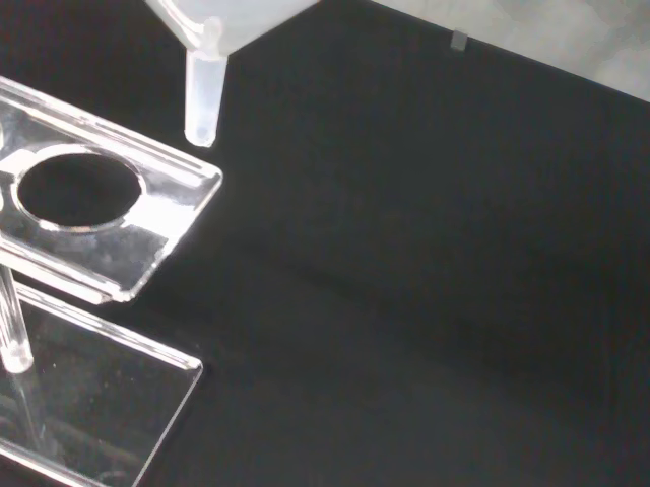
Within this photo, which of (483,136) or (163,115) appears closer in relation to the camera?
(163,115)

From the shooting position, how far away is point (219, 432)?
14.94 inches

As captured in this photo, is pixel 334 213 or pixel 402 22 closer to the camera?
pixel 334 213

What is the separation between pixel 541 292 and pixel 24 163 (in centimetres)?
41.4

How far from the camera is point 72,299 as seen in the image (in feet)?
1.358

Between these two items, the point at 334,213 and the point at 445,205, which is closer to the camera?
the point at 334,213

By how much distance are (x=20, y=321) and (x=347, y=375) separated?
8.09 inches

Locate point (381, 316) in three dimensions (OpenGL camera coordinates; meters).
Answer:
(0.040, -0.054, -0.465)

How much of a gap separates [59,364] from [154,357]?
56 millimetres

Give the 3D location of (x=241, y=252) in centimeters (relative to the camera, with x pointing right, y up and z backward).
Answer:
(-6.6, -0.6, -47.4)

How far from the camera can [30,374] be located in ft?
1.227

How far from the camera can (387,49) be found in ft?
2.349

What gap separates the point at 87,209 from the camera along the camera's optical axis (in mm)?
467

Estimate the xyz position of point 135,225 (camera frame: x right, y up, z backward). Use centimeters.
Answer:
(-7.1, 0.7, -22.9)

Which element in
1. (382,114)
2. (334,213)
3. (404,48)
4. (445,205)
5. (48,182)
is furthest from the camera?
(404,48)

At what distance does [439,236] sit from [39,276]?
0.373 meters

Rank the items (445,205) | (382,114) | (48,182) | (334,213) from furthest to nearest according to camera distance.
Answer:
(382,114) > (445,205) > (334,213) > (48,182)

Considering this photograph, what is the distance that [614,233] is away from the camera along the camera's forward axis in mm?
593

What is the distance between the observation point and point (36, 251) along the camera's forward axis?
214mm

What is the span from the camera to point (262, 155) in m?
0.551

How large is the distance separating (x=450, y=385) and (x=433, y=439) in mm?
46

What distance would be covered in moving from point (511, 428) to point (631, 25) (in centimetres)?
84.1

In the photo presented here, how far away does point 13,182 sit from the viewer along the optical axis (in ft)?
0.756
